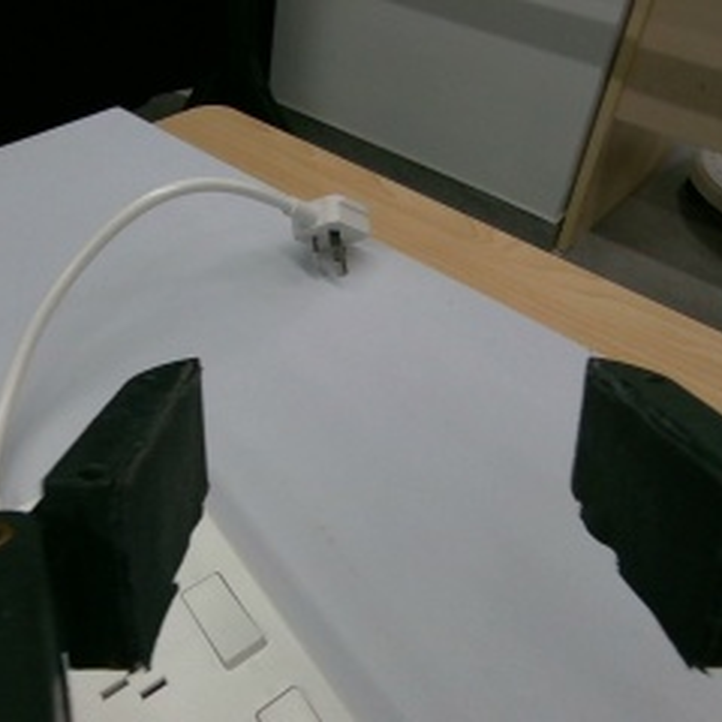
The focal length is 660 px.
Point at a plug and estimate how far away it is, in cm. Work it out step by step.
Position in the image: (329, 218)
Opposite edges: (294, 209), (353, 240)
Span in the image = √((353 − 294)² + (240 − 209)²) = 67 px
Real span ≈ 3.8 cm
Distance = focal length × real span ÷ span in the image = 660 × 3.8 ÷ 67 = 37.4 cm
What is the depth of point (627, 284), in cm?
142.5
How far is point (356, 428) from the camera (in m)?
0.292
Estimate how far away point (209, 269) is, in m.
0.372
